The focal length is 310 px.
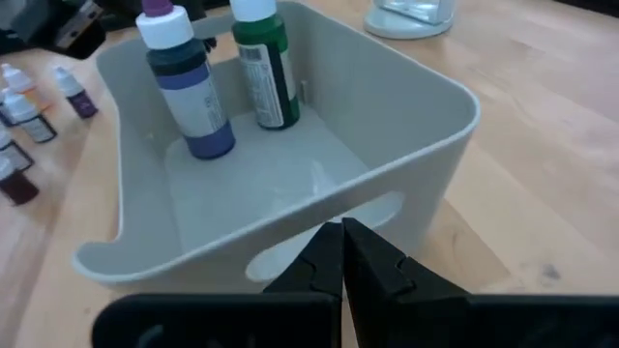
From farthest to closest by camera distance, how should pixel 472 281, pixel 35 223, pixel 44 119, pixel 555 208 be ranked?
pixel 44 119
pixel 35 223
pixel 555 208
pixel 472 281

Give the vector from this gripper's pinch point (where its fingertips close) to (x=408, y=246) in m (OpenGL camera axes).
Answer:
(0.036, -0.015, -0.040)

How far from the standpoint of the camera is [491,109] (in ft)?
0.786

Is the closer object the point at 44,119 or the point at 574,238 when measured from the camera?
the point at 574,238

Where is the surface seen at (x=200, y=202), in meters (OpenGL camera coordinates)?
(-0.070, -0.017, -0.199)

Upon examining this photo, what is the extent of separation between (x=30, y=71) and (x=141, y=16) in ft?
1.240

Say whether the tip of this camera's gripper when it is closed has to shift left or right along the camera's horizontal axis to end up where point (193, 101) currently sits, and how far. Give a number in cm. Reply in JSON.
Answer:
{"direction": "left", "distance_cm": 8.3}

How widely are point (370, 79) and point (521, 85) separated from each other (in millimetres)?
167

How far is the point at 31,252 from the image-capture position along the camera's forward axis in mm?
191

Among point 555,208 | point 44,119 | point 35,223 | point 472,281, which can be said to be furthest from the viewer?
point 44,119

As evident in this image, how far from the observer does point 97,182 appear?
233 mm

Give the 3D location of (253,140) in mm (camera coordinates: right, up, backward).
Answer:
(-43, 26, -235)

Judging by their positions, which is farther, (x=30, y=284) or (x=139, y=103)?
(x=139, y=103)

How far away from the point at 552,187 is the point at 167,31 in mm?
234

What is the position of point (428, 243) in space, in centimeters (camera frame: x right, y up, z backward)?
(6.2, -3.6, -16.5)

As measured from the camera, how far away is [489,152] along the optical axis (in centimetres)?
20.7

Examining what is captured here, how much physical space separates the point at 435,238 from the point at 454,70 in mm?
191

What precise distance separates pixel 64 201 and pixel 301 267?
9.10 inches

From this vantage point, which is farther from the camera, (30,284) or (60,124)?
(60,124)

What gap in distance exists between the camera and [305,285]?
0.061 metres

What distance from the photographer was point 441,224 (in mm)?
172

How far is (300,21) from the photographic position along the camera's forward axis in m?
0.217

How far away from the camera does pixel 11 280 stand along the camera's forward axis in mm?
178

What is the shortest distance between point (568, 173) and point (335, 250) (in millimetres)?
184

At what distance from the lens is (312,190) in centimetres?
19.4

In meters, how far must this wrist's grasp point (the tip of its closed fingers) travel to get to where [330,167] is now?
0.101

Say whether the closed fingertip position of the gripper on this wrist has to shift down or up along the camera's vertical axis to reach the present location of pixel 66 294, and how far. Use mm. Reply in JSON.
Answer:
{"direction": "down", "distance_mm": 45}
